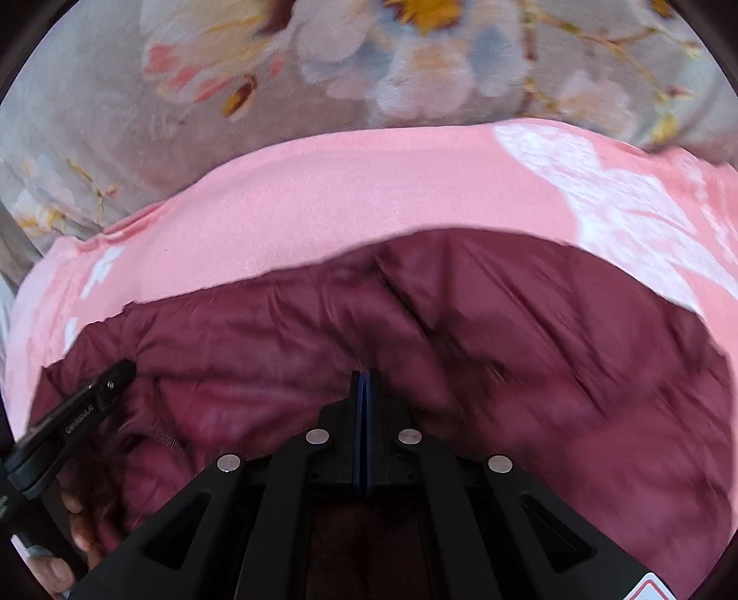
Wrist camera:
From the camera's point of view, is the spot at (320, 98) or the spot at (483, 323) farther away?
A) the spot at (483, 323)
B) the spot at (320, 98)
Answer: B) the spot at (320, 98)
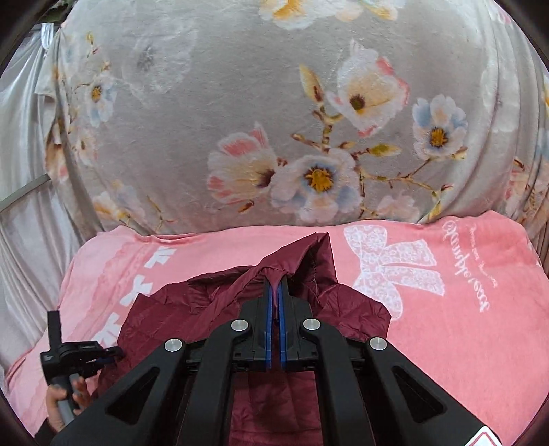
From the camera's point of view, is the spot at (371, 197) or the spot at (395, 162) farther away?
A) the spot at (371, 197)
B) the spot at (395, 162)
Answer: A) the spot at (371, 197)
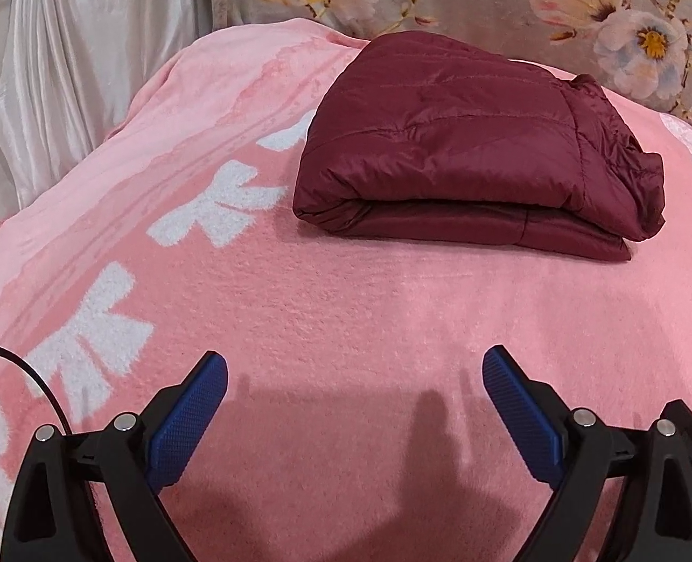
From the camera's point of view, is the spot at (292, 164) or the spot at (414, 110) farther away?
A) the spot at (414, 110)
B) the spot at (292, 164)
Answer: B) the spot at (292, 164)
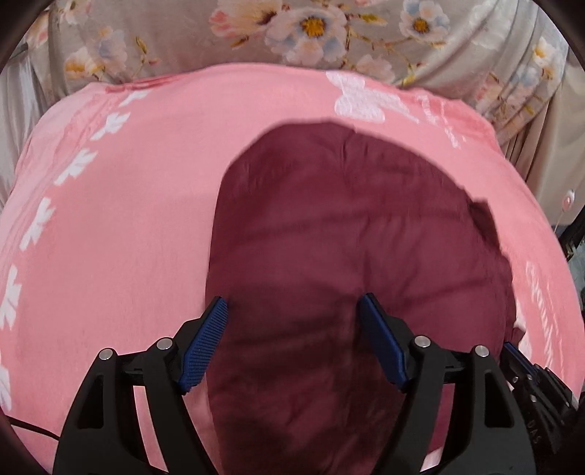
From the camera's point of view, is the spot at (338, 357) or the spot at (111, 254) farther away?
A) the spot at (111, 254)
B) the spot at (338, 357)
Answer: A) the spot at (111, 254)
